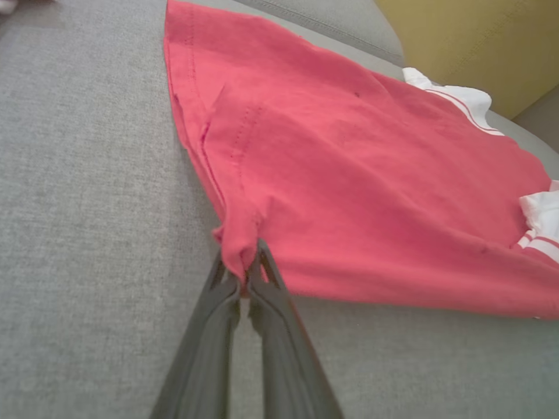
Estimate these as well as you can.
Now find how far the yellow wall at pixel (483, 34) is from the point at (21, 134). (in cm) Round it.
About 76 centimetres apart.

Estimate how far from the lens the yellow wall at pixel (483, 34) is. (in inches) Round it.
The yellow wall at pixel (483, 34) sits about 23 inches away.

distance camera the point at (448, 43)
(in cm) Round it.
64 centimetres from the camera.

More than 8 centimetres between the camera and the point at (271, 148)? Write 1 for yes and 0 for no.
1

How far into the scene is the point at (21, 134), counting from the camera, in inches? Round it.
That's 5 inches.

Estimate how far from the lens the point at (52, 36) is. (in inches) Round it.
I'd estimate 6 inches.

